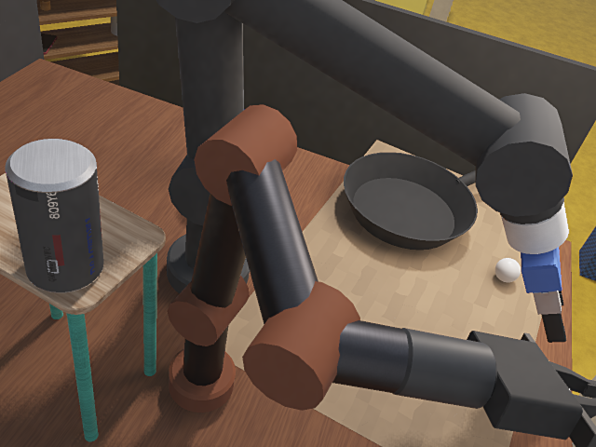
Input: Camera distance of the can near 57,213? In mm, please.
Output: 459
Input: Give me the range from the camera to the spot at pixel 129,84. In mm, please.
Output: 1632
Input: How far does the ball near 507,270 lie from the point of view of this shot? In mm, please.
Output: 958
Input: I'd like the distance from the camera to the spot at pixel 132,57. In mm, please.
Output: 1575
Input: If I'm looking through this camera, how far away is the spot at pixel 236,240? In mm, please.
Output: 546
Input: What is the distance between the camera and the pan near 410,199? In mm, please.
Output: 1101
